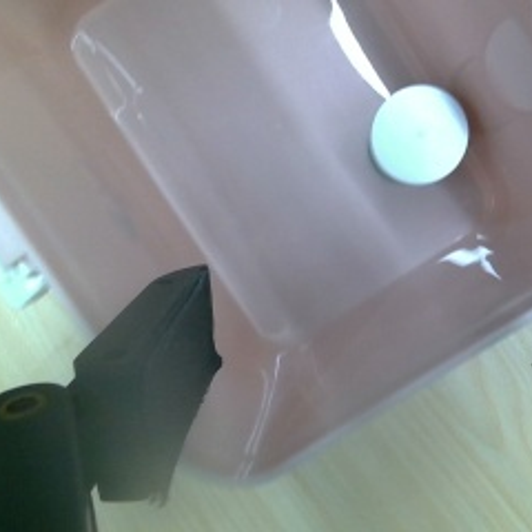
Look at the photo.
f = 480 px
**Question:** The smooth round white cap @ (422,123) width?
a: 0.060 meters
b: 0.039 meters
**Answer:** b

